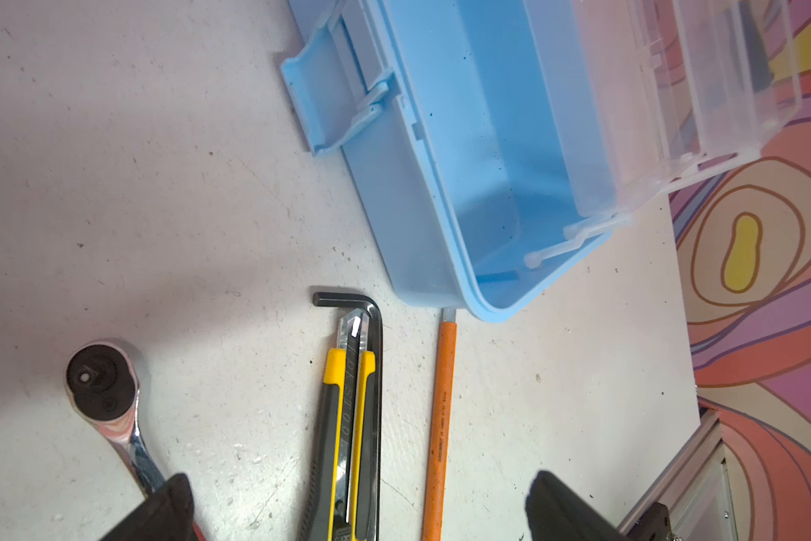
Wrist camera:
Query: If the frame were rotated by one half-turn, where would the yellow-and-black utility knife at (343, 460) sit relative to the ratchet at (104, 386), left or right?
Result: left
Query: Sliding a ruler held flat across the picture from its bottom edge upward, which of the black hex key at (343, 300) or the yellow-and-black utility knife at (343, 460) does the ruler reach first?
Result: the yellow-and-black utility knife
Query: In a left-right flipped copy of this picture, which side would the black hex key at (343, 300) be on relative to the ratchet at (104, 386), left or right?
Result: left
Query: If you set aside whichever of the ratchet at (104, 386) and the orange-sleeved hex key at (440, 440) is farther from the camera, is the ratchet at (104, 386) what remains?
Result: yes
